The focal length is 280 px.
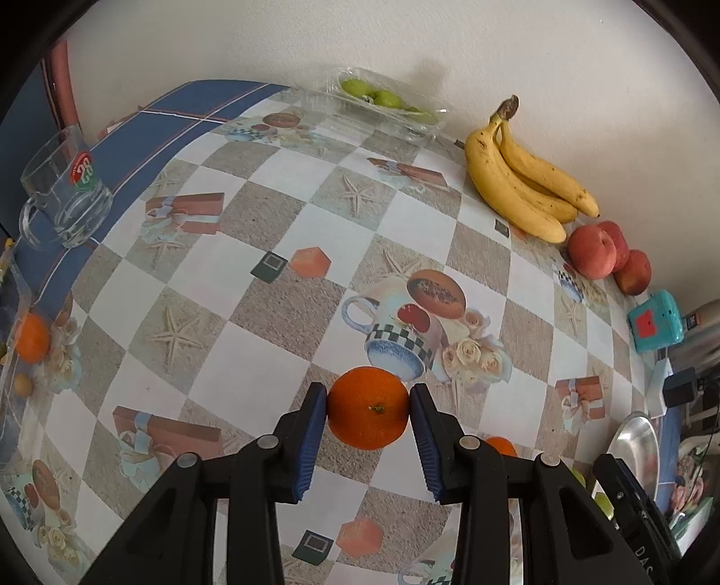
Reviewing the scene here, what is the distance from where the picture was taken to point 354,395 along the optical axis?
10.9 centimetres

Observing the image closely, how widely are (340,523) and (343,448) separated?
52 mm

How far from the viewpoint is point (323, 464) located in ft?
0.504

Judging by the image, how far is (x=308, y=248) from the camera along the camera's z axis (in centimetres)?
20.9

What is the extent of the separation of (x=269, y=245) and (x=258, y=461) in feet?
0.573

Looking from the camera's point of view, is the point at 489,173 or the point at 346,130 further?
the point at 346,130

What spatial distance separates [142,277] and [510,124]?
1.543 feet

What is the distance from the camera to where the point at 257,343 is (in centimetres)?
17.5

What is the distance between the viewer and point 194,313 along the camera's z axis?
17.2 centimetres

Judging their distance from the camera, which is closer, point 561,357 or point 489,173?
point 561,357

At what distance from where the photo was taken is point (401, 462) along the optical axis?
0.163 metres

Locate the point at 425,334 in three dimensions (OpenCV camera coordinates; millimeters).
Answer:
(45, 13, 202)

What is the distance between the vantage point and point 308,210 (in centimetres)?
22.2

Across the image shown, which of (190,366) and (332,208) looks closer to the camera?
(190,366)

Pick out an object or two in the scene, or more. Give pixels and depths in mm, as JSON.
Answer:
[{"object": "orange", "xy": [368, 407], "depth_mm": 109}]

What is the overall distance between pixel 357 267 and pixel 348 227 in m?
0.039

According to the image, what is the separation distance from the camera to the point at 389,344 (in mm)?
193

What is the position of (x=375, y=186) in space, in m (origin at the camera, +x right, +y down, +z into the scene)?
(0.011, -0.126, 0.247)
